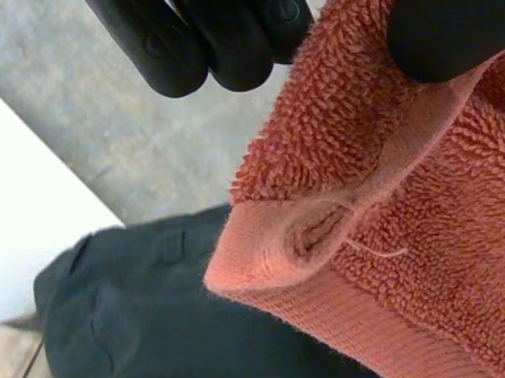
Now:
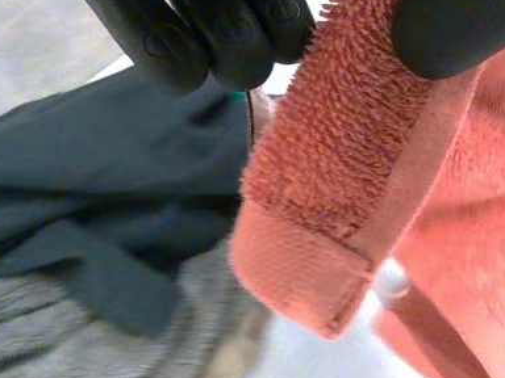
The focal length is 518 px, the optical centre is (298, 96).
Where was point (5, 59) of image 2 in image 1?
[227, 136]
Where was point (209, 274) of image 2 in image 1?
out of view
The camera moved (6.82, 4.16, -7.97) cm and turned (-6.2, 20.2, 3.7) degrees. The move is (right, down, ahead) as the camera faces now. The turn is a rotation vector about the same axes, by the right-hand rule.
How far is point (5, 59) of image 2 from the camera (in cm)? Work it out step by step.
In image 1: (227, 136)
Lens distortion: small
Corrected for the turn = (227, 136) rotated by (6.2, -20.2, -3.7) degrees = (24, 92)
Parallax in y = 92 − 59 = 33 px
Pixels from centre = 92 − 96 = -4 px
Depth = (focal length × move down − pixels from centre × move ahead) ÷ parallax = (518 × 4.16 − (-4) × (-7.97)) ÷ 33 = (2154.88 − 31.88) ÷ 33 = 2123 ÷ 33 = 64.3 cm
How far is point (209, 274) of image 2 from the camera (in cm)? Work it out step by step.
In image 1: out of view, so can't triangulate
Estimated depth ≈ 29.4 cm
